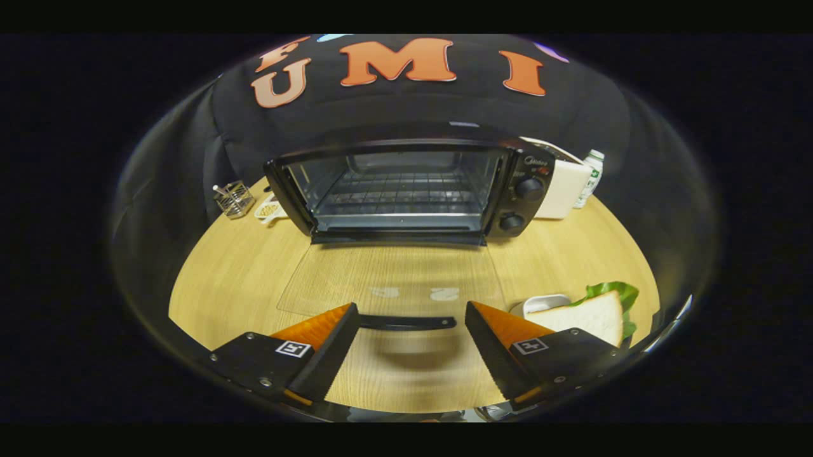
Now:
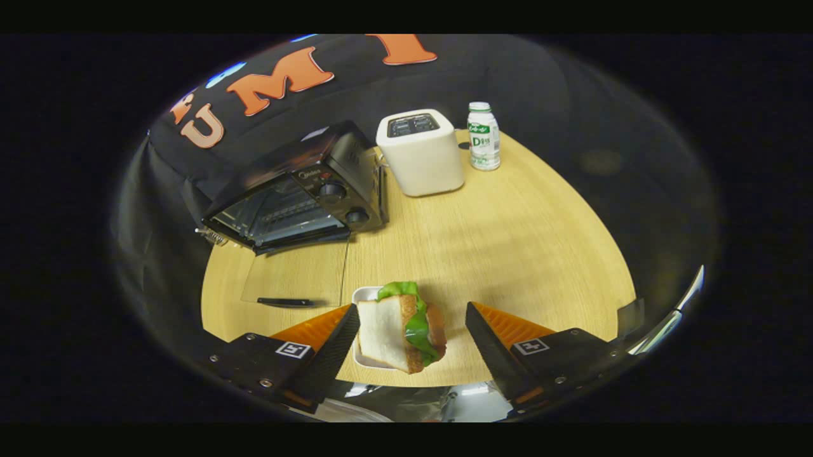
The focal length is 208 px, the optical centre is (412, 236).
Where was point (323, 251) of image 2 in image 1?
[443, 253]
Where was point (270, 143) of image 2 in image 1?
[343, 120]
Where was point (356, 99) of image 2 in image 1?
[460, 108]
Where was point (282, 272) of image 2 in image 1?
[371, 271]
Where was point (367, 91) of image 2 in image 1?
[474, 104]
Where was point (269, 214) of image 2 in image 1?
[348, 193]
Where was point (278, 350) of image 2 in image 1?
on the gripper
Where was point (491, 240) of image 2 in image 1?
[593, 267]
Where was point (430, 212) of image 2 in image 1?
[550, 236]
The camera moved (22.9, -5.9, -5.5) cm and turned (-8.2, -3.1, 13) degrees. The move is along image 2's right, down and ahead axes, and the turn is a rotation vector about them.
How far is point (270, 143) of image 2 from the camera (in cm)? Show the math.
Same point in image 1: (343, 120)
Lens distortion: too large to triangulate
Depth: about 56.4 cm
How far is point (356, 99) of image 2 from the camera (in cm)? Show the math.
Same point in image 1: (460, 108)
Lens distortion: too large to triangulate
Depth: about 48.7 cm
